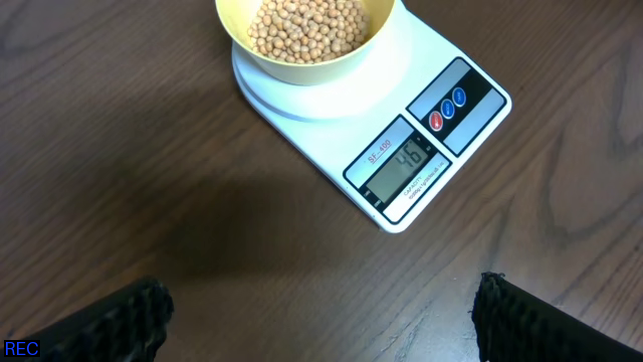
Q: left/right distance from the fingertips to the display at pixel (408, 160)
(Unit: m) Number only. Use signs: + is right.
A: +0.06
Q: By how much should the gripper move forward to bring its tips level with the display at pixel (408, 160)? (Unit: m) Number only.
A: 0.16
